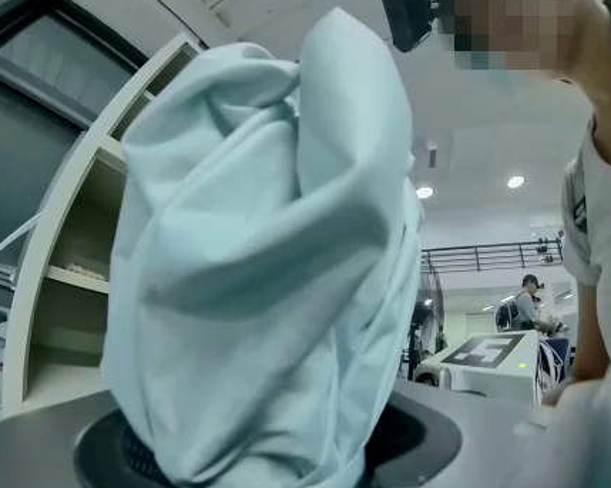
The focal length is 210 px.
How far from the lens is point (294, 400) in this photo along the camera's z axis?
5.3 centimetres

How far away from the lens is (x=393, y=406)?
69 mm

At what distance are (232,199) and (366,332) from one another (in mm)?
58

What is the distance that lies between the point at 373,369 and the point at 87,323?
31.03 inches

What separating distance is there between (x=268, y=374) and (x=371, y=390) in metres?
0.039

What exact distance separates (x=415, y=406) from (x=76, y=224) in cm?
82.6

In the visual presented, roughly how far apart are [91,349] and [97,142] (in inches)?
23.86

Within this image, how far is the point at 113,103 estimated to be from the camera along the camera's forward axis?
0.885 ft

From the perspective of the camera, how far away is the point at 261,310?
5.6 centimetres

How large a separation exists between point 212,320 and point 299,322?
24 millimetres

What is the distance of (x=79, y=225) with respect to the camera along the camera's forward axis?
44.3 centimetres

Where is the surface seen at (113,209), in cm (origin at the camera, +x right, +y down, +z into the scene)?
(-55.9, -12.1, 48.8)

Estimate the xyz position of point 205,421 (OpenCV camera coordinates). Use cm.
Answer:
(-2.7, 5.1, 4.5)

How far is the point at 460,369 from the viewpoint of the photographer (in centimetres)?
12.1

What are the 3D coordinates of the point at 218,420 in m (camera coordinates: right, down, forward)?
(-0.023, 0.050, 0.045)

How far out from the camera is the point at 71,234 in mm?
420

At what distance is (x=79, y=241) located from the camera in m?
0.439

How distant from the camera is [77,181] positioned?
0.218 metres
